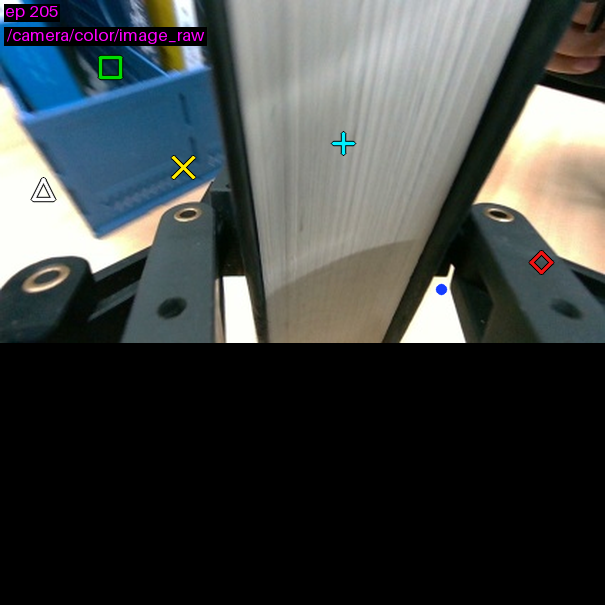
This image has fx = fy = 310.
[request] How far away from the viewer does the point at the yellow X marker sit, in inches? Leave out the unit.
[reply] 9.4
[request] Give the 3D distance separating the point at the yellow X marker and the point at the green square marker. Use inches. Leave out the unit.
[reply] 6.6
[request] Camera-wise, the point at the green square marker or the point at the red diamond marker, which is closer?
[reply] point at the red diamond marker
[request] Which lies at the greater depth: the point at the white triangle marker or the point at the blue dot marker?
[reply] point at the white triangle marker
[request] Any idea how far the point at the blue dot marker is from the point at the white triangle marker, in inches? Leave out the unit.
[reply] 12.2
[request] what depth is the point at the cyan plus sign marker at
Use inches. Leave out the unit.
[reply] 2.1
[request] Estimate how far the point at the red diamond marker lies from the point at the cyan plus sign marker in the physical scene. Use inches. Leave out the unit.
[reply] 1.8
